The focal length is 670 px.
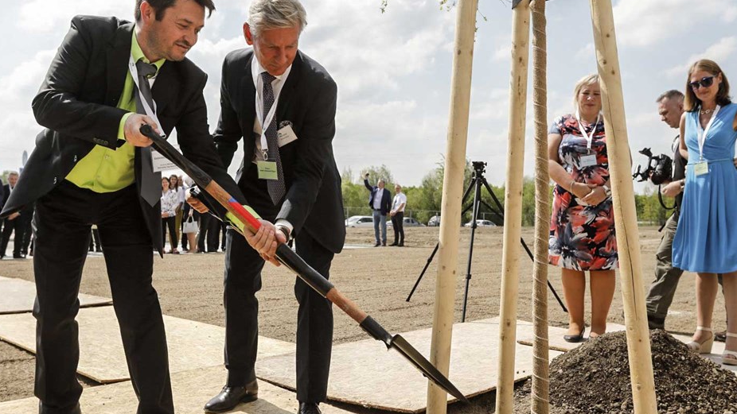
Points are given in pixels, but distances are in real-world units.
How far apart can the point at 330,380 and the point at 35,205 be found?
1791 mm

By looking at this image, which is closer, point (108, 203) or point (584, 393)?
point (108, 203)

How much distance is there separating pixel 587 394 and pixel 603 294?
1544 mm

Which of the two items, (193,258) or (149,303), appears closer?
(149,303)

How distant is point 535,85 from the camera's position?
2635 mm

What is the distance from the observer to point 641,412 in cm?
213

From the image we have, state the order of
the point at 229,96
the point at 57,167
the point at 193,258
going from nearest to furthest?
the point at 57,167 < the point at 229,96 < the point at 193,258

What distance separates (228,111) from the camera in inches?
130

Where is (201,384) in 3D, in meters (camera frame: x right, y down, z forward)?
(-0.92, 0.98, 3.67)

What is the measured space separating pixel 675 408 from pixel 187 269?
34.1 ft

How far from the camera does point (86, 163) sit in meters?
2.69

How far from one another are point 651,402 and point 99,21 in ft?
8.18

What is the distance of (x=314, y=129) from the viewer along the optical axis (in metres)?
3.07

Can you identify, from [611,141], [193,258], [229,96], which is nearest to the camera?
[611,141]

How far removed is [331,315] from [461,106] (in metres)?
1.31

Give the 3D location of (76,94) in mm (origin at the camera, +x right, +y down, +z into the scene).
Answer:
(-1169, -451, 2649)

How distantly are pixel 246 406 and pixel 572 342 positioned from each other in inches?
102

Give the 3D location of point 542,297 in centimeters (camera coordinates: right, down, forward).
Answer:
(67, 35, 260)

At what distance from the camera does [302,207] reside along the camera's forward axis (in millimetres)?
2867

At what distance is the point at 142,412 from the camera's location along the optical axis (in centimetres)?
265

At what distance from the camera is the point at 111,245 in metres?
2.76

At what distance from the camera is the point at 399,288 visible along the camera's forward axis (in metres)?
9.33

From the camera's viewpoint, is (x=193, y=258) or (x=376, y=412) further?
(x=193, y=258)
